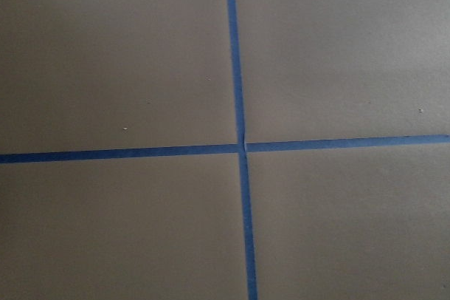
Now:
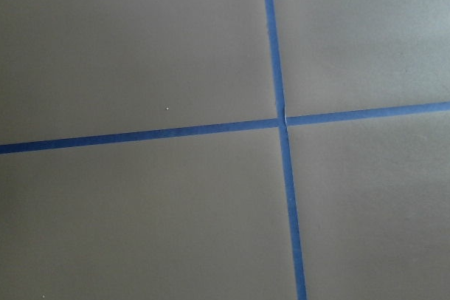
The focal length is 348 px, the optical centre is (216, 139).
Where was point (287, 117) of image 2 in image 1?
[247, 143]
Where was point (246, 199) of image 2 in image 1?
[201, 225]
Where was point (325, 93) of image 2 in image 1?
[287, 121]
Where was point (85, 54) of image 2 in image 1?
[47, 69]
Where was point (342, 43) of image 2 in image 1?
[306, 71]
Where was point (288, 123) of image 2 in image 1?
[248, 150]
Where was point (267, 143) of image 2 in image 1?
[225, 169]
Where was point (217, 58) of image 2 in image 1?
[180, 80]
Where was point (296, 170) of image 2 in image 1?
[254, 198]
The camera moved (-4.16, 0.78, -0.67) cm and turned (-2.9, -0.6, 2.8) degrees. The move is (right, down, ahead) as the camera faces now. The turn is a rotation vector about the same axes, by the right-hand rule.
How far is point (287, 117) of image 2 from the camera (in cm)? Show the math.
Same point in image 1: (247, 143)
Lens distortion: small
With the camera's turn undone = (247, 143) rotated by (2.9, 0.6, -2.8) degrees = (250, 124)
Shift in x = 250 - 287 = -37 px
Pixels from centre = 250 - 216 = 34 px
Depth = (focal length * move right - pixels from centre * move ahead) / shift = (348 * (-4.16) - 34 * (-0.67)) / (-37) = (-1447.68 - (-22.78)) / (-37) = -1424.9 / (-37) = 38.5 cm
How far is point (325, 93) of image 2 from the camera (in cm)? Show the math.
Same point in image 1: (287, 121)
Lens distortion: small
With the camera's turn undone = (287, 121) rotated by (2.9, 0.6, -2.8) degrees = (290, 100)
Shift in x = 290 - 325 = -35 px
Pixels from centre = 290 - 216 = 74 px
Depth = (focal length * move right - pixels from centre * move ahead) / shift = (348 * (-4.16) - 74 * (-0.67)) / (-35) = (-1447.68 - (-49.58)) / (-35) = -1398.1 / (-35) = 39.9 cm
